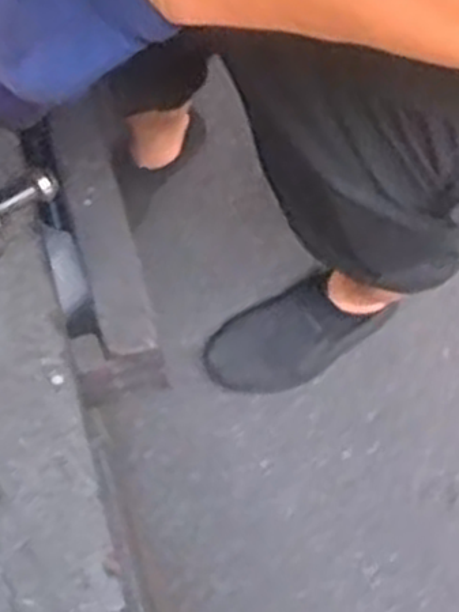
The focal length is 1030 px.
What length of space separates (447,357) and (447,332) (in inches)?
1.14

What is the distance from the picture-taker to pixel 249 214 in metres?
1.282

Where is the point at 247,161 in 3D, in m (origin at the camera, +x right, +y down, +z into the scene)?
(0.023, -0.185, 1.307)

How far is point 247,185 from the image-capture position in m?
1.296

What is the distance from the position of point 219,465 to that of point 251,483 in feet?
0.131

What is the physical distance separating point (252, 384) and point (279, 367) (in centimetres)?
3.8

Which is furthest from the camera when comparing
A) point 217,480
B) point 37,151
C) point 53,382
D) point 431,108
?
point 217,480

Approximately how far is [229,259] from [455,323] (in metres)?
0.277

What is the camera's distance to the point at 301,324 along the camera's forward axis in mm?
1188

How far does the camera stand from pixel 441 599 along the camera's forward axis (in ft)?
3.871

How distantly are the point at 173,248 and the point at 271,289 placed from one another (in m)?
0.144

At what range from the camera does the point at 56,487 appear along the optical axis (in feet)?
1.317

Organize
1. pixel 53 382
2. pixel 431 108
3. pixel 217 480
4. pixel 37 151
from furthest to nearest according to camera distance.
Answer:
pixel 217 480 → pixel 431 108 → pixel 37 151 → pixel 53 382

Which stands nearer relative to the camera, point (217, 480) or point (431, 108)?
point (431, 108)

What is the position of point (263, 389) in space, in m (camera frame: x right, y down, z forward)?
(0.038, 0.094, 1.207)

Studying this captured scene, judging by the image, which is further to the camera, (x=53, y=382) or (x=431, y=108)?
(x=431, y=108)

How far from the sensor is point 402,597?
1.181m

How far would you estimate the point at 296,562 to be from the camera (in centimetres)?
118.1

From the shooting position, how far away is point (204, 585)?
1163 millimetres

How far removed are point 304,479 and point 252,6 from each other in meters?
0.880

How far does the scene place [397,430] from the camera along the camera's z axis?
3.993 ft

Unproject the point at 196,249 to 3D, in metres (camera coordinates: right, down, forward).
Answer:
(-0.041, -0.071, 1.279)

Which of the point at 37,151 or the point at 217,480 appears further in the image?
the point at 217,480
